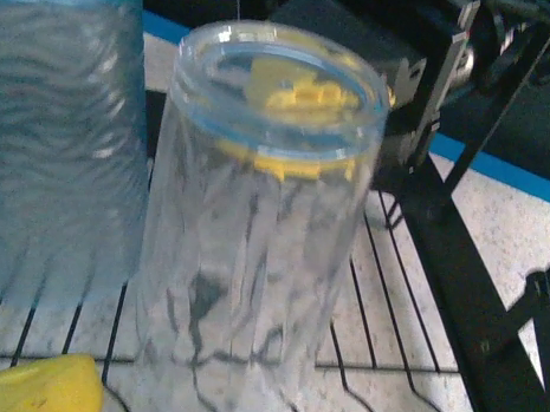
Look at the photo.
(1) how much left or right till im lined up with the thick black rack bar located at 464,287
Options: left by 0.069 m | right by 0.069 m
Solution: right by 0.069 m
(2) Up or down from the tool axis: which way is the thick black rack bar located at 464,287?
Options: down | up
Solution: down
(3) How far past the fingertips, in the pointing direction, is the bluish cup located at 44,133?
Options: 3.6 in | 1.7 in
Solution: 3.6 in
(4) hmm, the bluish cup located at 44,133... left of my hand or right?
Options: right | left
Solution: left
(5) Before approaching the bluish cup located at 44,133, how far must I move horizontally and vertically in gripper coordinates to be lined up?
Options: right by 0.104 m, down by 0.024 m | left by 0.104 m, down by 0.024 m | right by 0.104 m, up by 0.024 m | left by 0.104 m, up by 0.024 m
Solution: left by 0.104 m, up by 0.024 m
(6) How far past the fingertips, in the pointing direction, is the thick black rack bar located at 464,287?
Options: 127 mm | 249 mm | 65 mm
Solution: 127 mm
